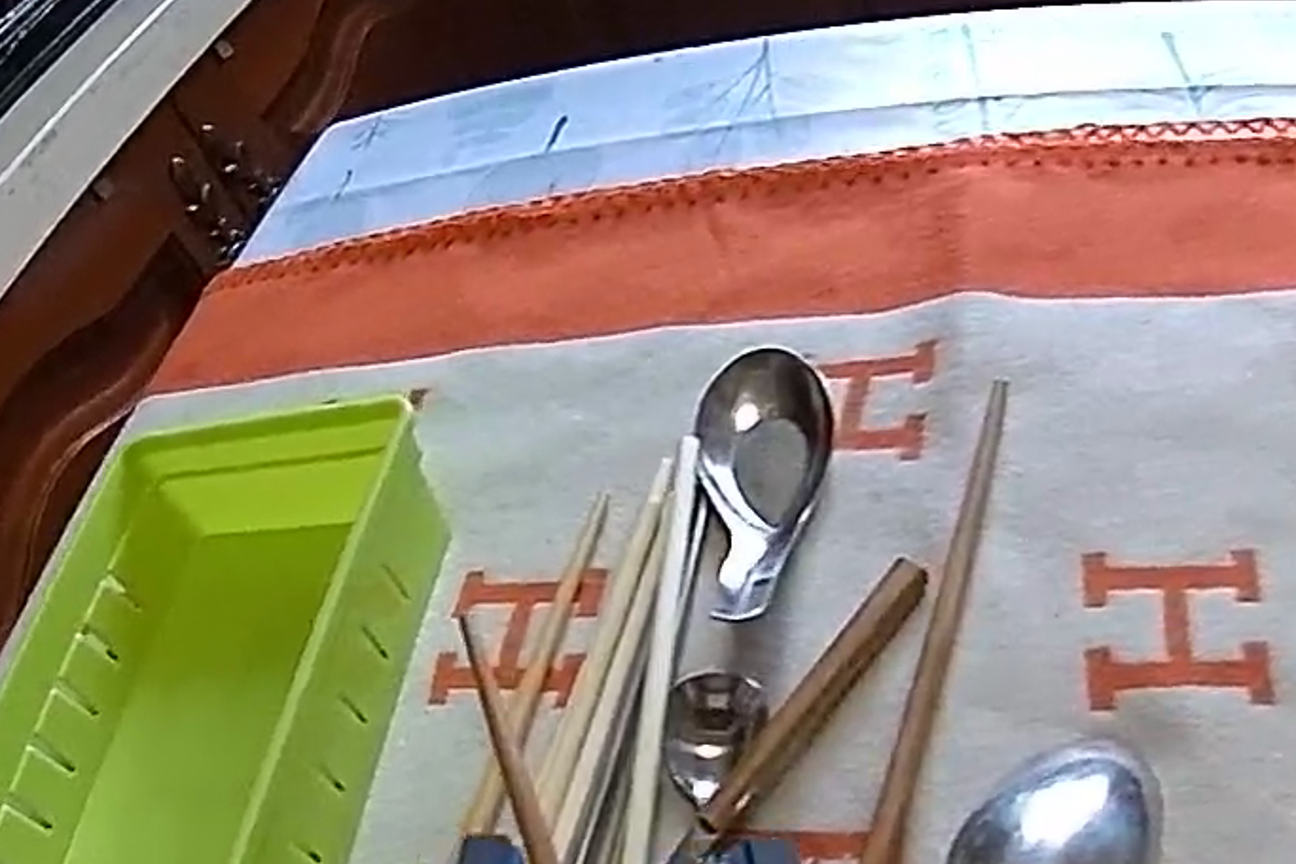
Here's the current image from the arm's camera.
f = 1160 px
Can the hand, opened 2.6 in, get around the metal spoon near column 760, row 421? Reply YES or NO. YES
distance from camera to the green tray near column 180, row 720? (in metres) 0.341 m
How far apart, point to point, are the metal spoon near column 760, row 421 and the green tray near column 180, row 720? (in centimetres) 19.9 cm
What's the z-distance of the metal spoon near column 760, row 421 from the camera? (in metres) 0.332 m
